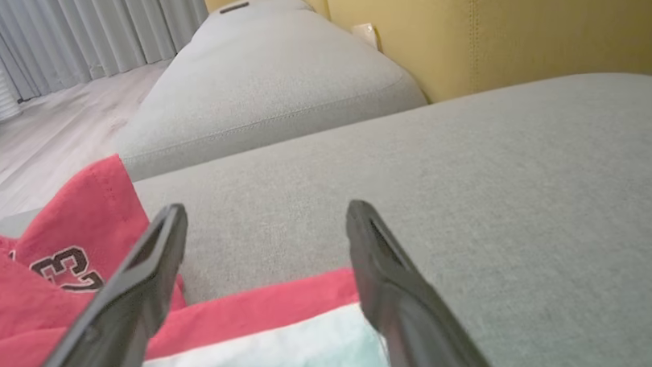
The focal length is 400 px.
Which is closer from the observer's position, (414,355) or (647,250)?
(414,355)

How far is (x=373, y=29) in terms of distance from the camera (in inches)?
36.70

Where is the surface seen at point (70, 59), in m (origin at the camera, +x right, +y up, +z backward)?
(-2.367, 1.166, -3.356)

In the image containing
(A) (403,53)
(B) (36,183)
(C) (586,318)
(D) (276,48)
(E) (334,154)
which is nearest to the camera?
(C) (586,318)

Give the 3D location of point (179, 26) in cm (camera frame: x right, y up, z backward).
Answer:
(-132.3, 143.2, -344.7)

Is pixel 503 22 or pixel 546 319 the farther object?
pixel 503 22

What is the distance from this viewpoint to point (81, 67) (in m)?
3.42

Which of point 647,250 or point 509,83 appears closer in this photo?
point 647,250

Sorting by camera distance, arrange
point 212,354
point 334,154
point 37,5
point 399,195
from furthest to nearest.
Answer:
point 37,5, point 334,154, point 399,195, point 212,354

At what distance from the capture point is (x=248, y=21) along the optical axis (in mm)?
1418

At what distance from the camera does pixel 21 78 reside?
3341 millimetres

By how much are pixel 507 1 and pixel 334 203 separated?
1.369 feet

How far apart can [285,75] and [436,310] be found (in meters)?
0.68

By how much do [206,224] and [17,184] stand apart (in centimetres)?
176.1

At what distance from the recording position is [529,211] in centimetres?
26.0

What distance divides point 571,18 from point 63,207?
2.072ft

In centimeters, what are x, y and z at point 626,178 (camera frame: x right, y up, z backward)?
(18.6, 0.3, -27.5)

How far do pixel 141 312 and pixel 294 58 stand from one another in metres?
0.77

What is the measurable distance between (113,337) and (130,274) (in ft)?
0.05

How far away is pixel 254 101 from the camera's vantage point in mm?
656

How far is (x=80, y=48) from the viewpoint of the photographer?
10.952 ft

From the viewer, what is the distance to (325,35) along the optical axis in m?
0.94

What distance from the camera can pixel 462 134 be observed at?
364mm
